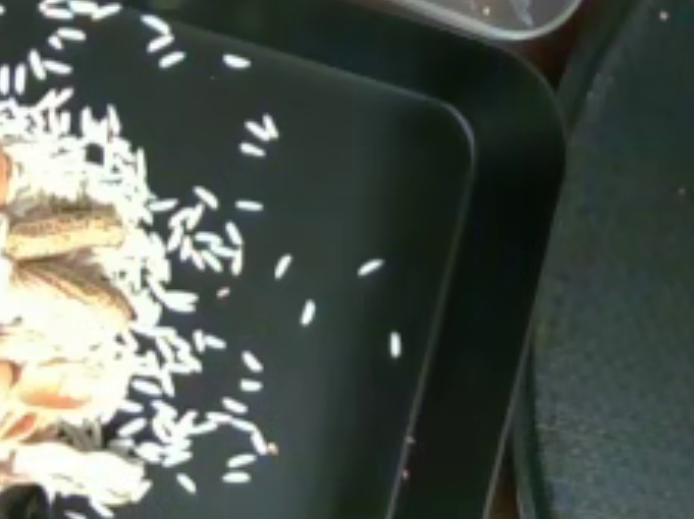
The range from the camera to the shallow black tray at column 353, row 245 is 258 mm.
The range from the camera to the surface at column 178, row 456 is 252 mm.
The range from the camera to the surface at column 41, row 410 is 239 mm.
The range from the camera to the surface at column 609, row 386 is 277 mm.
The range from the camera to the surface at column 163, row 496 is 252 mm.
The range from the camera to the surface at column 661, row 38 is 275 mm.
